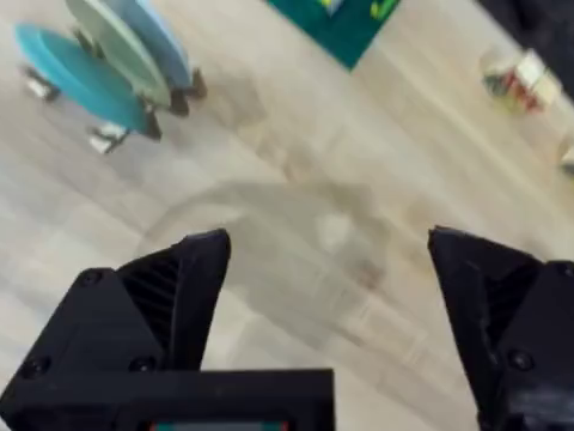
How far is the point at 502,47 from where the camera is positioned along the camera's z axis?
51.6cm

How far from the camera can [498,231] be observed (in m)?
0.531

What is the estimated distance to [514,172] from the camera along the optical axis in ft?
1.740

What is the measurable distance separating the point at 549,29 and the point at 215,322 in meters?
1.677

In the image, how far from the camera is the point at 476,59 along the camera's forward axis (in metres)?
0.510

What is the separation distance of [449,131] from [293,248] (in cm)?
23.3

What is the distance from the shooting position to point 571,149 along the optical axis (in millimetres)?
544

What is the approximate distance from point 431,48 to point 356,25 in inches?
3.76

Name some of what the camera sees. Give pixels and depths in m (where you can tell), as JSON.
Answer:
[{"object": "rack", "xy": [107, 134], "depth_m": 0.425}, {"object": "teal-blue plate", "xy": [65, 68], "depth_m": 0.326}, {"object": "cream-green plate", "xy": [116, 38]}]

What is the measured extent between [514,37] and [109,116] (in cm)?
159.4

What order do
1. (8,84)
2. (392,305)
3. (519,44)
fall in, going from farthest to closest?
(519,44)
(392,305)
(8,84)

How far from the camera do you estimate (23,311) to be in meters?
0.436

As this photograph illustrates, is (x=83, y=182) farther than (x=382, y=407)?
No

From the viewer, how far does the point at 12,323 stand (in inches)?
17.11

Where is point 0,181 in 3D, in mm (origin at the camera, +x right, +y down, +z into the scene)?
(-260, -31, 424)

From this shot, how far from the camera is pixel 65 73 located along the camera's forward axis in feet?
1.065

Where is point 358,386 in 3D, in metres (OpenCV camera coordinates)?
(0.084, 0.199, 0.508)

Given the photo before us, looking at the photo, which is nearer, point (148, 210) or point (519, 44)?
point (148, 210)
